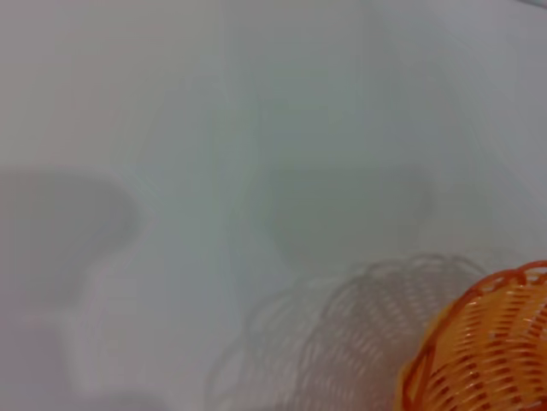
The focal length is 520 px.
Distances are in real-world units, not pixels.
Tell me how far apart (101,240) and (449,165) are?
0.706 feet

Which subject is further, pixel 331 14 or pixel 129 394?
pixel 331 14

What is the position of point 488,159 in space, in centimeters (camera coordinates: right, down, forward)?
(14.4, -3.1, 34.2)

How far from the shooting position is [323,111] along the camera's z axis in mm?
280

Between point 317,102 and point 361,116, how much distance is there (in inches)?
1.18

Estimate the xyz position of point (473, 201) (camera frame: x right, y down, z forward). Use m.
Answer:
(0.126, -0.004, 0.321)

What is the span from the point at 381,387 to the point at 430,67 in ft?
0.682

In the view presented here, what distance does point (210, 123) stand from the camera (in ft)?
0.790

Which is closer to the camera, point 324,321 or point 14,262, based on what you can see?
point 14,262

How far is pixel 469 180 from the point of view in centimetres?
32.5

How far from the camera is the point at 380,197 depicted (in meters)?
0.282

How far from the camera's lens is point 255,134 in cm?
25.2

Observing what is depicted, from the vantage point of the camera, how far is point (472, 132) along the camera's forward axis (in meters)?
0.343

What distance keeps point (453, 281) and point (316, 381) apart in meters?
0.109

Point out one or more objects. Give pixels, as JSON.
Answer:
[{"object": "basket", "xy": [488, 352]}]

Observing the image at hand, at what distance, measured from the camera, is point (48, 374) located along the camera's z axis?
0.175 metres

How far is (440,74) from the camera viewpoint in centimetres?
34.5

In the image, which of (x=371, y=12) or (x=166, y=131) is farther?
(x=371, y=12)
